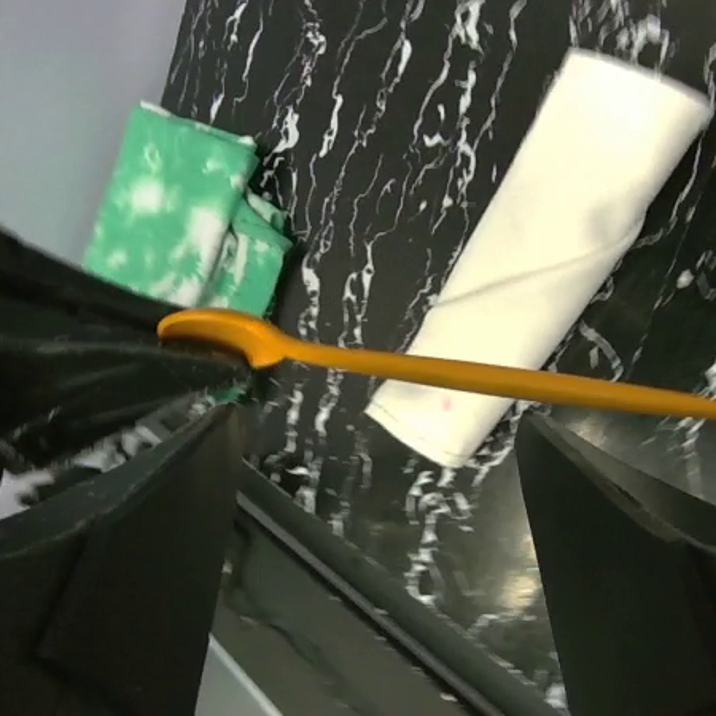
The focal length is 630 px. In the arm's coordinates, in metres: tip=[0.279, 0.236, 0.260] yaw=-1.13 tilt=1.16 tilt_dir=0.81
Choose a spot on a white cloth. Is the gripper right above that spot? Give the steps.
White cloth: at (616, 126)
Where the gripper would land: (671, 429)
Error right in the picture ≈ -0.002 m
Error up in the picture ≈ 0.156 m
Picture right, in the arm's axes = (cos(yaw), sin(yaw)) = (cos(-1.13), sin(-1.13)) = (0.427, -0.904)
Picture up, in the arm's axes = (-sin(yaw), cos(yaw)) = (0.904, 0.427)
Move = error right × picture right + error up × picture up = -0.002 × (0.427, -0.904) + 0.156 × (0.904, 0.427) = (0.140, 0.068) m
Goal = tip + move = (0.279, 0.236) + (0.140, 0.068) = (0.419, 0.304) m
Distance to move = √(0.140² + 0.068²) = 0.156 m
Lined up (within 0.02 m)? 0.156 ≥ 0.02, so no
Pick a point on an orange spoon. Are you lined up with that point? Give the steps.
Orange spoon: at (241, 333)
Where the gripper would land: (671, 429)
Error right in the picture ≈ -0.061 m
Error up in the picture ≈ 0.030 m
Picture right, in the arm's axes = (cos(yaw), sin(yaw)) = (cos(-1.13), sin(-1.13)) = (0.427, -0.904)
Picture up, in the arm's axes = (-sin(yaw), cos(yaw)) = (0.904, 0.427)
Move = error right × picture right + error up × picture up = -0.061 × (0.427, -0.904) + 0.030 × (0.904, 0.427) = (0.001, 0.068) m
Goal = tip + move = (0.279, 0.236) + (0.001, 0.068) = (0.280, 0.304) m
Distance to move = √(0.001² + 0.068²) = 0.068 m
Lined up (within 0.02 m)? 0.068 ≥ 0.02, so no
